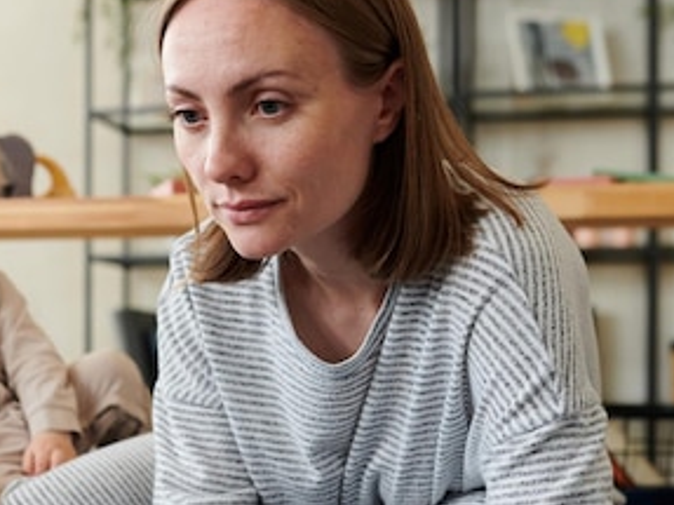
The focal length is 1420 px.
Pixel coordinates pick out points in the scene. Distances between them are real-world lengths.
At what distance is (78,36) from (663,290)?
1.92 m

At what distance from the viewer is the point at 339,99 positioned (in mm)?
1014

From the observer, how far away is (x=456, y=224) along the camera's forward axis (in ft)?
3.58

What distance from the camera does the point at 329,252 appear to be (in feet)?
3.66

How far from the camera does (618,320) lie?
13.7 ft

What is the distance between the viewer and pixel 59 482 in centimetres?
142

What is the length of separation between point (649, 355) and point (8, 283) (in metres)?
2.61

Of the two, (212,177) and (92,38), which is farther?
(92,38)

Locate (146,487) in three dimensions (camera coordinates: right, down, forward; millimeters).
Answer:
(-193, 240, 1432)

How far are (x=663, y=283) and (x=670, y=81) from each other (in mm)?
575

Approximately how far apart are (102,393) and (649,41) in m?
2.71

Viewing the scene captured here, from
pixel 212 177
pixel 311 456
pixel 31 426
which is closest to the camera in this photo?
pixel 212 177

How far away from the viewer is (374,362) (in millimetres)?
1124

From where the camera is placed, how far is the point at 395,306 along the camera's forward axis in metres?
1.11

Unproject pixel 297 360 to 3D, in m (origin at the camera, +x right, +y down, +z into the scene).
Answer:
(-0.03, 0.09, 1.14)

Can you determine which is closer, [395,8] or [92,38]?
[395,8]

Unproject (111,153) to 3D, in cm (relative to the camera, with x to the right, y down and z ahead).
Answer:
(-70, -31, 441)

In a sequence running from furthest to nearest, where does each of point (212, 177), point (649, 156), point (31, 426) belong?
point (649, 156)
point (31, 426)
point (212, 177)

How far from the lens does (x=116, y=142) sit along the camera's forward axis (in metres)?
4.41

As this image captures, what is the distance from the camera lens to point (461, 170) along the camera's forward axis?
113cm

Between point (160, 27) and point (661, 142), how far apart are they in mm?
3296

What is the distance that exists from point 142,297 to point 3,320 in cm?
250

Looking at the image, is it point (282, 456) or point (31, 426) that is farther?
point (31, 426)
